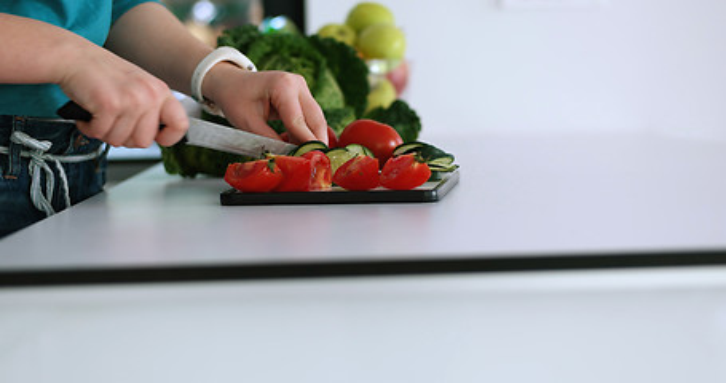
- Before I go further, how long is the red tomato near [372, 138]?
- ~7 centimetres
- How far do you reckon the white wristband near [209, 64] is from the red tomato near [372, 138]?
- ~21 centimetres
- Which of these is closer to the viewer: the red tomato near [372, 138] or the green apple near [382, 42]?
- the red tomato
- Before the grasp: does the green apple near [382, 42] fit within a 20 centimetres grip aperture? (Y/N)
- Y
